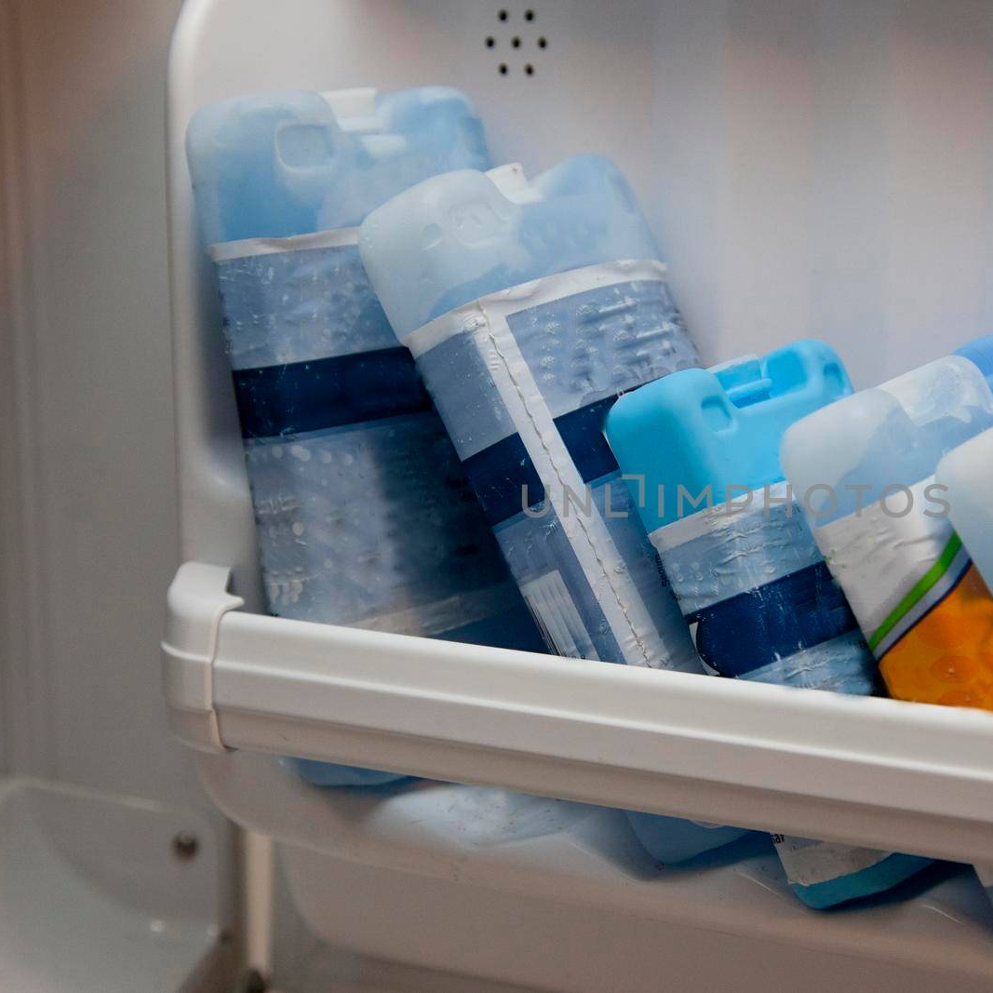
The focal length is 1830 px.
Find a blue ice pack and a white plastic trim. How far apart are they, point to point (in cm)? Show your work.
Blue ice pack: at (342, 372), depth ≈ 55.2 cm
White plastic trim: at (195, 652), depth ≈ 52.9 cm
Offset in the image plane ≈ 9.0 cm
Depth offset = 55.2 - 52.9 = 2.3 cm
Straight-line distance = √(offset in the image plane² + depth offset²) = √(9.0² + 2.3²) = 9.3 cm
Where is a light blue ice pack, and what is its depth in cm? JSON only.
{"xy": [545, 394], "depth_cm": 52.7}
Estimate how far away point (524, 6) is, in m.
0.605
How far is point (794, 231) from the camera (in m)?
0.598
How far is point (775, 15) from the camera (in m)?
0.586
